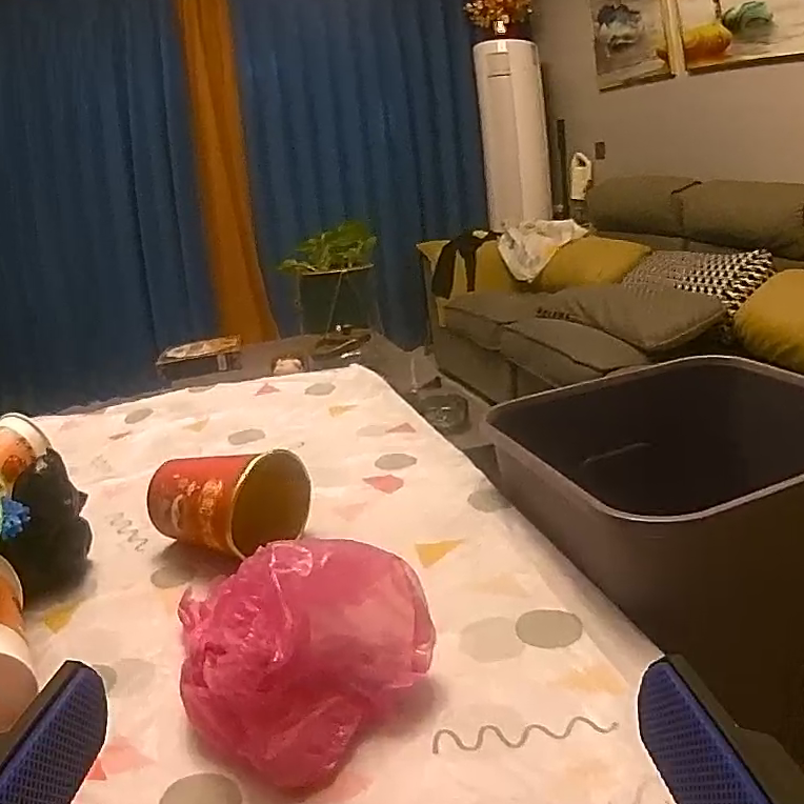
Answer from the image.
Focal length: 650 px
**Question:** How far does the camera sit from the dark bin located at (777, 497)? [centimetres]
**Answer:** 25.5

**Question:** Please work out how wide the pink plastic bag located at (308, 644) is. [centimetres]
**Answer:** 10.3

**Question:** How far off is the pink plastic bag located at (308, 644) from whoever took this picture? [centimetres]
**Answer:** 21.2

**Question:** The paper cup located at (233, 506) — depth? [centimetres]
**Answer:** 34.3

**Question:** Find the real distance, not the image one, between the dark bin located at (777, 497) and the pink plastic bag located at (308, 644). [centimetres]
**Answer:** 21.7

